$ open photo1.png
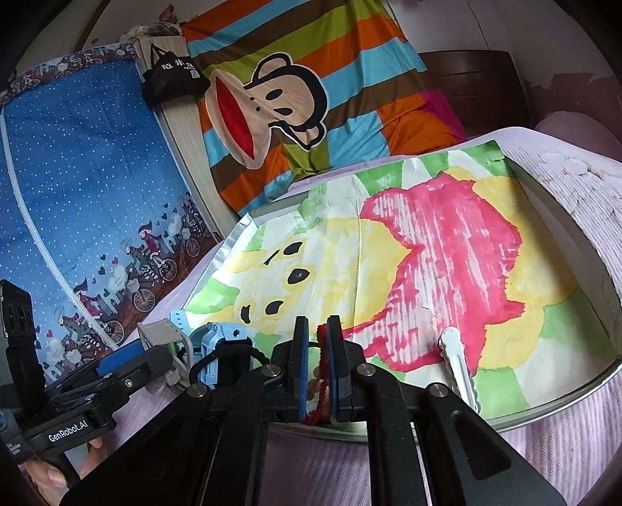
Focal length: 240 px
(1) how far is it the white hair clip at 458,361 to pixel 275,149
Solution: Around 1.159 metres.
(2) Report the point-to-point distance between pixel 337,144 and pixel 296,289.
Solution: Around 0.981 metres.
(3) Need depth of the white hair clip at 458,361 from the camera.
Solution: Around 0.107 metres.
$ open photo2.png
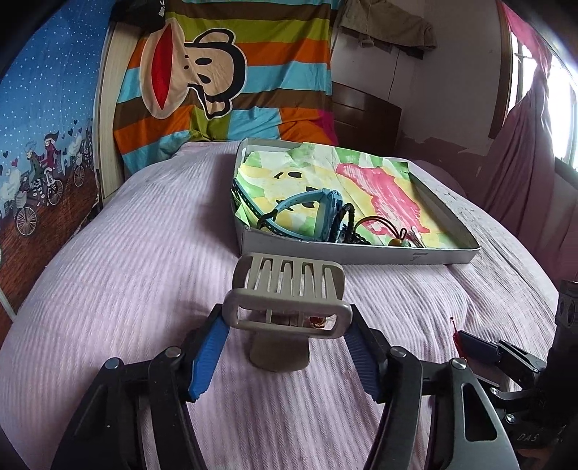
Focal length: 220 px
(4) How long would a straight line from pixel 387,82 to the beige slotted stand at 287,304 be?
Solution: Around 1.926 metres.
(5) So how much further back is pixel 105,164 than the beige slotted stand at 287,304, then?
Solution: Around 0.733 metres.
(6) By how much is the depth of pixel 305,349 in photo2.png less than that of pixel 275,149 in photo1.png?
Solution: 0.947 metres.
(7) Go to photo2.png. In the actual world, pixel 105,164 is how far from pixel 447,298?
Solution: Around 1.394 metres.
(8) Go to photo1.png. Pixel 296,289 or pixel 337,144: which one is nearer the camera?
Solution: Pixel 296,289.
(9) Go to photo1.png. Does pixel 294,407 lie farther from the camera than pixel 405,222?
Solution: Nope.
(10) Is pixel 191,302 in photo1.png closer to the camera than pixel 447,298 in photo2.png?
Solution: Nope.
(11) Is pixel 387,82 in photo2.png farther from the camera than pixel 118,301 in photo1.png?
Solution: Yep.
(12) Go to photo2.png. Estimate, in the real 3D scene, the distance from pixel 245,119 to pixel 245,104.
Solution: Around 0.136 metres.
